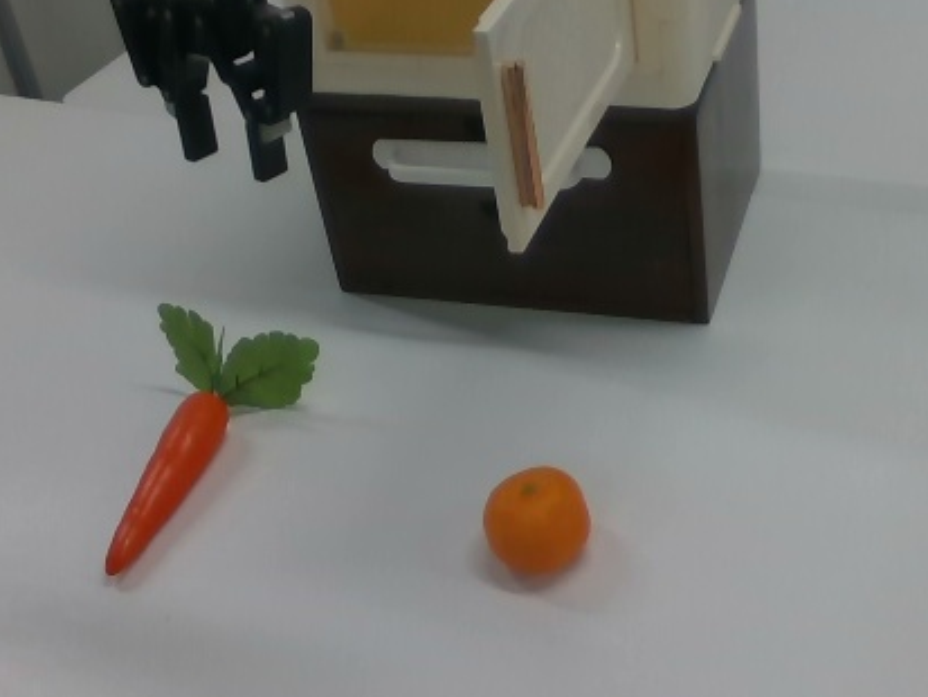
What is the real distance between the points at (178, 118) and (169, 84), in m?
0.022
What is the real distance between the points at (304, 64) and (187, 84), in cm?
9.9
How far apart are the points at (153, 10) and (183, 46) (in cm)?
2.8
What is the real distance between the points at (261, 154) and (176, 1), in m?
0.097
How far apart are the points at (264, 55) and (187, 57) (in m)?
0.081
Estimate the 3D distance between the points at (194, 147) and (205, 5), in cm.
10.5
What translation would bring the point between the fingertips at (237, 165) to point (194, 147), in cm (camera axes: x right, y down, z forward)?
-2.8, -1.1, 1.0
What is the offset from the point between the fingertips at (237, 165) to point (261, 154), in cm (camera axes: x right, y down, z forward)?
2.1, -0.5, -3.4
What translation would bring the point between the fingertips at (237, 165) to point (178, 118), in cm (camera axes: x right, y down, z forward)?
-3.4, -2.8, -0.1
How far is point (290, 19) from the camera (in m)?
0.732
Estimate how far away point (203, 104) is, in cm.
82.1
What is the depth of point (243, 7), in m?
0.738
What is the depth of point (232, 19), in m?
0.743
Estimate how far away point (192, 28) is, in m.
0.754
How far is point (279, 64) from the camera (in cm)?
73.5
